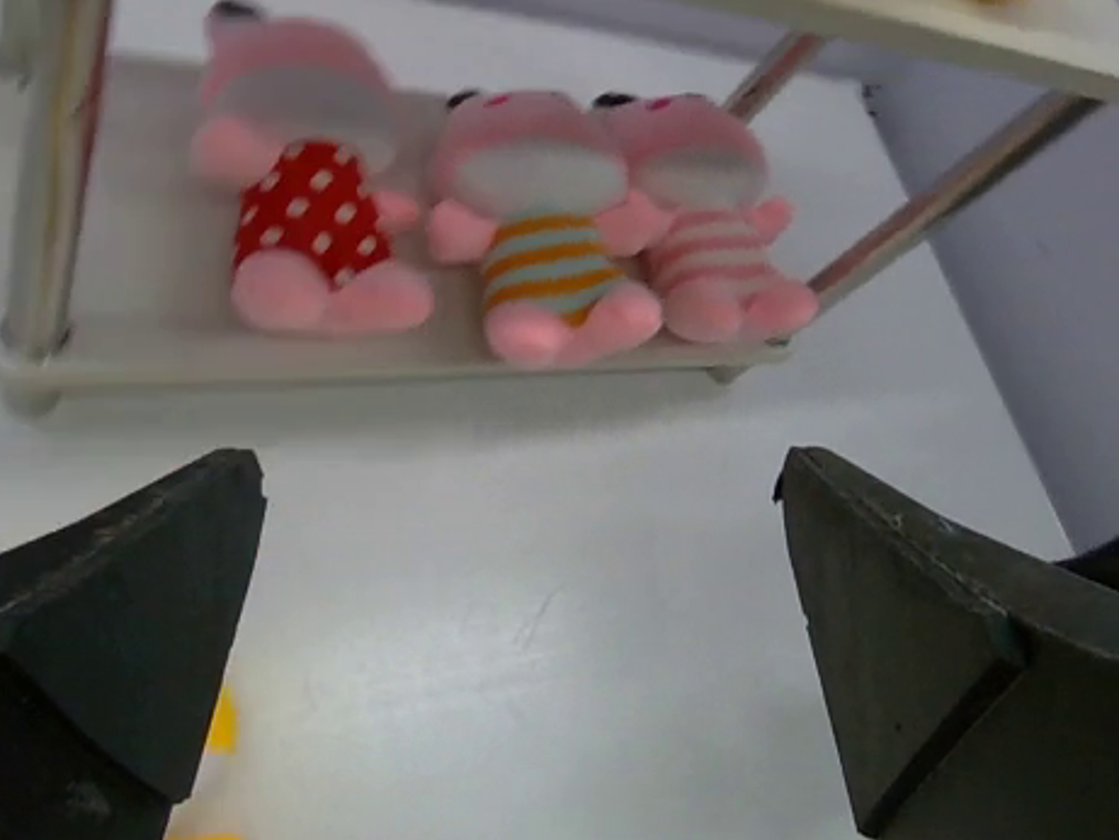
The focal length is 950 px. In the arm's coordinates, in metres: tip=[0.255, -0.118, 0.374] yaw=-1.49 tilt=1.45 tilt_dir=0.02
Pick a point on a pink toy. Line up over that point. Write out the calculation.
Pink toy: pixel (299, 134)
Spot straight below the gripper: (174, 775)
Error right in the picture ≈ -0.014 m (as if seen from straight overhead; perspective puts the point's pixel right of the landing spot)
Error up in the picture ≈ 0.268 m
Picture right, in the arm's axes = (cos(yaw), sin(yaw)) = (cos(-1.49), sin(-1.49)) = (0.081, -0.997)
Picture up, in the arm's axes = (-sin(yaw), cos(yaw)) = (0.997, 0.081)
Move = error right × picture right + error up × picture up = -0.014 × (0.081, -0.997) + 0.268 × (0.997, 0.081) = (0.266, 0.036) m
Target = tip + move = (0.255, -0.118) + (0.266, 0.036) = (0.521, -0.082) m
Distance to move = √(0.266² + 0.036²) = 0.268 m
Lined up to begin with (within 0.02 m)? 0.268 ≥ 0.02, so no
